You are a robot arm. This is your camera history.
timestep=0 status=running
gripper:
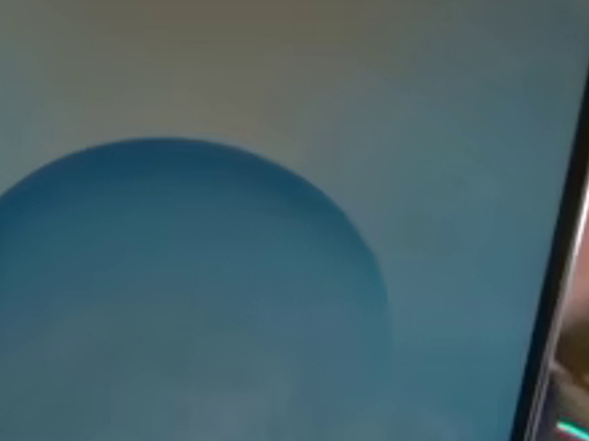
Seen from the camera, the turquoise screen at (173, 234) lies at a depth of 77 mm.
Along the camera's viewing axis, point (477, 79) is 73 mm out.
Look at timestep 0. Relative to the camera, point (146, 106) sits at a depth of 71 mm.
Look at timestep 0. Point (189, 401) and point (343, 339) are 16 mm apart.
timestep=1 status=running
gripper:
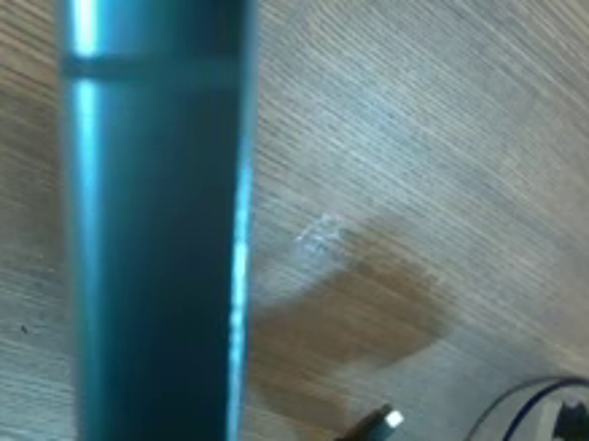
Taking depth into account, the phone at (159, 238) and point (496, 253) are 403 mm apart.
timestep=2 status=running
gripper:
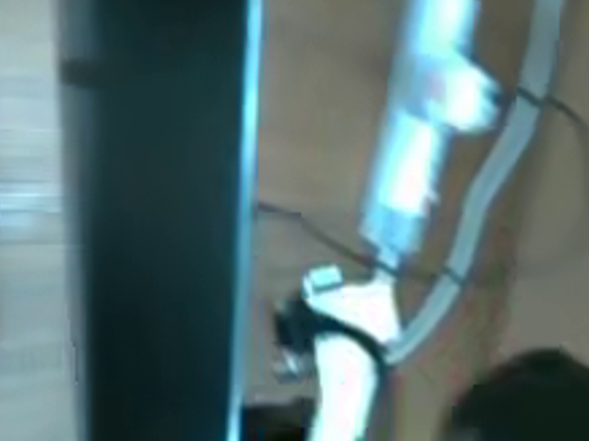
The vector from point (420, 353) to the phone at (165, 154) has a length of 825 mm.
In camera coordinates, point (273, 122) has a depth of 541 mm.
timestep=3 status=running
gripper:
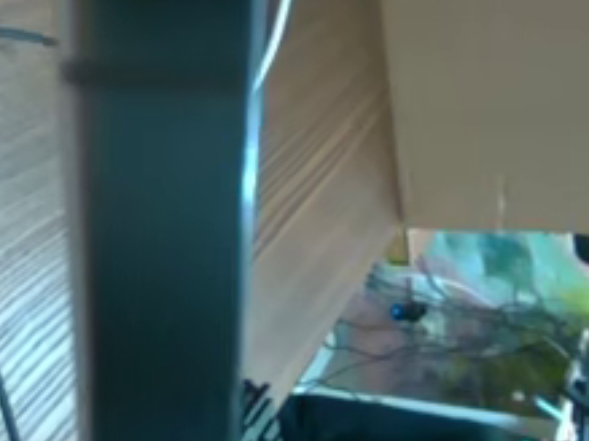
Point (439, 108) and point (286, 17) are 289 mm apart.
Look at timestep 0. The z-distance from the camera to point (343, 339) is 84 mm.
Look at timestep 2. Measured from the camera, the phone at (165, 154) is 50 mm away.
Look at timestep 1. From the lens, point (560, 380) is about 523 mm away.
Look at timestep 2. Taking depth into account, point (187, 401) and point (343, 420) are 317 mm apart.
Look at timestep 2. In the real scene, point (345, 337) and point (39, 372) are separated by 166 mm, point to point.
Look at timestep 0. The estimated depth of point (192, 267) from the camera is 79 mm.
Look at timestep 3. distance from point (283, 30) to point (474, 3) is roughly 245 mm
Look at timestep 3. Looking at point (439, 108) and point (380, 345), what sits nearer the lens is point (439, 108).
